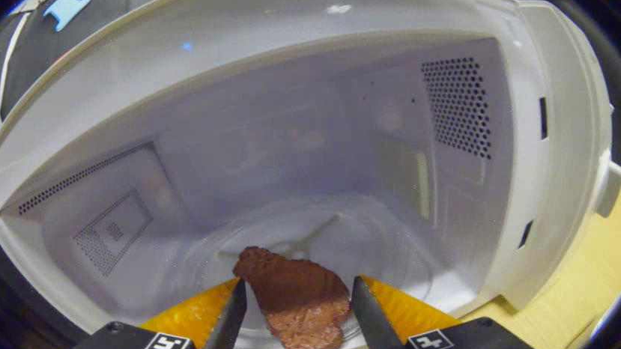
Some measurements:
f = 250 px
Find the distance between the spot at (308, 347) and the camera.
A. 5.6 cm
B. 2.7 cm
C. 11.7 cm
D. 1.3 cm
C
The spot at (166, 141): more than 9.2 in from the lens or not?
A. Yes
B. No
A
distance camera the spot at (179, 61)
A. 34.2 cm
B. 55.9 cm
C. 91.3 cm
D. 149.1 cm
A
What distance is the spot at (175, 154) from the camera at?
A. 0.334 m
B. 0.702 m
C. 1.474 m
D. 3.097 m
A
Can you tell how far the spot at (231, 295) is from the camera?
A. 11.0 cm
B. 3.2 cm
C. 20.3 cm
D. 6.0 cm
A
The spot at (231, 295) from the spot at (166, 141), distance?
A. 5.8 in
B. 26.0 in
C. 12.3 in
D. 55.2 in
C
